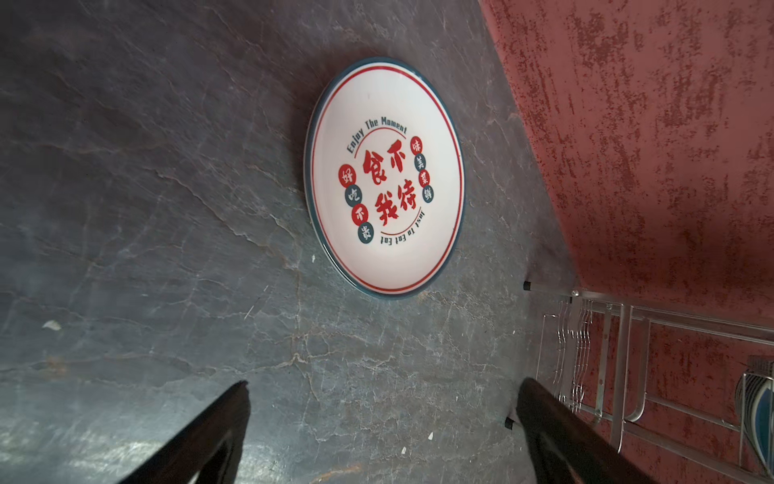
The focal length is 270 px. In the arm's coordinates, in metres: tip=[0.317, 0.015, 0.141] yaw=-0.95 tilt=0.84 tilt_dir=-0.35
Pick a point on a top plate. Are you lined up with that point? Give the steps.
Top plate: pixel (383, 153)
Spot straight below the gripper: (258, 312)
Gap right in the image ≈ 0.111 m
Gap up in the image ≈ 0.120 m
Image right, in the arm's axes = (cos(yaw), sin(yaw)) = (cos(-0.95), sin(-0.95)) = (0.582, -0.813)
Image up, in the arm's axes = (-sin(yaw), cos(yaw)) = (0.813, 0.582)
Move = gap right × image right + gap up × image up = 0.111 × (0.582, -0.813) + 0.120 × (0.813, 0.582) = (0.162, -0.020) m
Goal = tip + move = (0.317, 0.015) + (0.162, -0.020) = (0.479, -0.005) m
Distance to move = √(0.162² + (-0.020)²) = 0.163 m
Lined up (within 0.02 m)? 0.163 ≥ 0.02, so no
